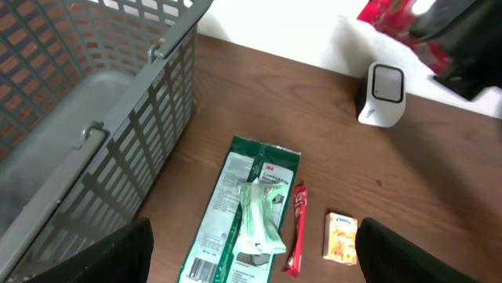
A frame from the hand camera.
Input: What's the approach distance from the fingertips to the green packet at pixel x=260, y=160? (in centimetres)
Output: about 35.8 centimetres
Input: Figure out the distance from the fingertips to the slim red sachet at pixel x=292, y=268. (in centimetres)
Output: about 35.3 centimetres
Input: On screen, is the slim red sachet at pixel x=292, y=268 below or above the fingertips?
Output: below
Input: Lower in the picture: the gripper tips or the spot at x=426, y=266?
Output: the spot at x=426, y=266
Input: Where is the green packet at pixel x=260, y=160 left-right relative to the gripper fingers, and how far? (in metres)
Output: right 0.016 metres
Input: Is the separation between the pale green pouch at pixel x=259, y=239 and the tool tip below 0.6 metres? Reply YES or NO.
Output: YES
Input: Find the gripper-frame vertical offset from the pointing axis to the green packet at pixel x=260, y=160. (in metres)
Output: down 0.179 metres
